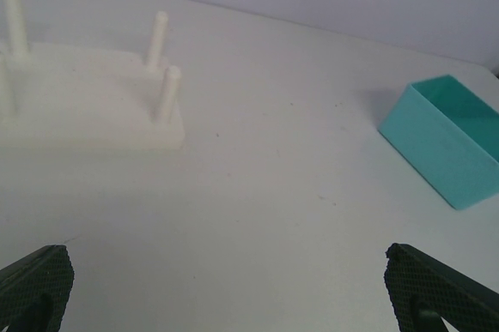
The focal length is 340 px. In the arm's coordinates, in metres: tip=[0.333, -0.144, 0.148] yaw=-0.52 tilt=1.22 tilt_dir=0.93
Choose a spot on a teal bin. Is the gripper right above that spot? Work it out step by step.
Teal bin: at (442, 129)
Spot straight below the gripper: below the picture
Offset right in the picture ~ 0.272 m
Offset up in the picture ~ 0.218 m
Picture right, in the arm's axes = (cos(yaw), sin(yaw)) = (cos(-0.52), sin(-0.52)) = (0.868, -0.497)
Picture up, in the arm's axes = (-sin(yaw), cos(yaw)) = (0.497, 0.868)
Move = offset right * picture right + offset up * picture up = 0.272 * (0.868, -0.497) + 0.218 * (0.497, 0.868) = (0.344, 0.054) m
Goal = tip + move = (0.333, -0.144) + (0.344, 0.054) = (0.677, -0.090) m
Distance to move = sqrt(0.344**2 + 0.054**2) = 0.348 m
Lined up (within 0.02 m)? 0.348 >= 0.02, so no
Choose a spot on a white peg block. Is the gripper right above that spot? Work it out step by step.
White peg block: at (161, 19)
Spot straight below the gripper: below the picture
Offset right in the picture ~ -0.038 m
Offset up in the picture ~ 0.251 m
Picture right, in the arm's axes = (cos(yaw), sin(yaw)) = (cos(-0.52), sin(-0.52)) = (0.868, -0.497)
Picture up, in the arm's axes = (-sin(yaw), cos(yaw)) = (0.497, 0.868)
Move = offset right * picture right + offset up * picture up = -0.038 * (0.868, -0.497) + 0.251 * (0.497, 0.868) = (0.092, 0.237) m
Goal = tip + move = (0.333, -0.144) + (0.092, 0.237) = (0.425, 0.093) m
Distance to move = sqrt(0.092**2 + 0.237**2) = 0.254 m
Lined up (within 0.02 m)? 0.254 >= 0.02, so no
